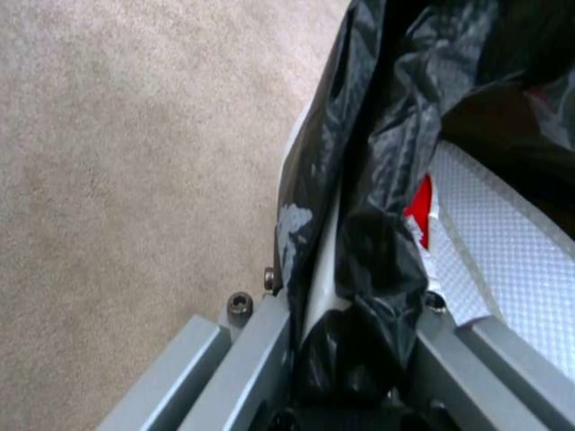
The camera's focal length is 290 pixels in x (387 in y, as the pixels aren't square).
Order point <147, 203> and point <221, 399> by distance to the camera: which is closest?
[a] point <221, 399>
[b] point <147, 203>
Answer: [a]
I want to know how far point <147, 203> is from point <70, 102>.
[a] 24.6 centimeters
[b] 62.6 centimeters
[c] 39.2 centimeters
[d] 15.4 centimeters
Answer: [d]
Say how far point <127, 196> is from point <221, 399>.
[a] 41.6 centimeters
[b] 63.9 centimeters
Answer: [a]
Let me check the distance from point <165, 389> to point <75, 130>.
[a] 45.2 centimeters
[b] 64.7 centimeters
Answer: [a]
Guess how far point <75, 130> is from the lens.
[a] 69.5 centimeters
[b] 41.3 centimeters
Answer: [b]
